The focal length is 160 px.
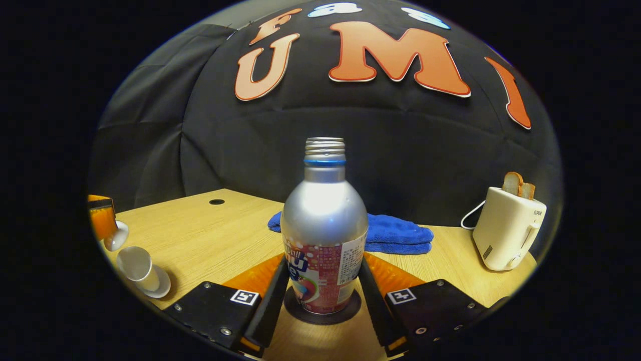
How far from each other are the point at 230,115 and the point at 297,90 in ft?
0.891

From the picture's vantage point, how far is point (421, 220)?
1.084 feet

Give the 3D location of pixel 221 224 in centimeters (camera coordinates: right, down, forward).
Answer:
(-21.4, 9.6, 28.7)

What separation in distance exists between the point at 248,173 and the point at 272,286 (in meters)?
0.452

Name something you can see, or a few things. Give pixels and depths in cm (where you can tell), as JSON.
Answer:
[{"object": "wooden table", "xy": [201, 235], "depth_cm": 22.8}, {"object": "cream toaster", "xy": [506, 228]}, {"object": "dark round coaster", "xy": [345, 313]}, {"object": "lid", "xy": [118, 235]}, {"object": "folded blue towel", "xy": [396, 233], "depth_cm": 24.9}, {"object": "silver water bottle", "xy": [324, 220]}]

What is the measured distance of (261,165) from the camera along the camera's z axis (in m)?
0.442

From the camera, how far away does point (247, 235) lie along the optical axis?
0.262 m

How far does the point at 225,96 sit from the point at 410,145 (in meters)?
0.623

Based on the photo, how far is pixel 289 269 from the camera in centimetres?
10.3

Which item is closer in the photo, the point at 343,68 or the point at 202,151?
the point at 343,68

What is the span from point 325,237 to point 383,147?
0.288m

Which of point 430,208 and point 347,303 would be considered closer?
point 347,303

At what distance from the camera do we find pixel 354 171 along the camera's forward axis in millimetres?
349

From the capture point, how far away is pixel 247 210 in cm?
37.8

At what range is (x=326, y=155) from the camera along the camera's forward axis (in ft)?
0.287

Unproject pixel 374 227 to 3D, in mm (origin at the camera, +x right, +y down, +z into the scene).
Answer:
(99, 90, 280)

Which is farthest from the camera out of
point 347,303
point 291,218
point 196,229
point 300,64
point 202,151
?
point 202,151

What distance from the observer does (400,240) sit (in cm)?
23.4
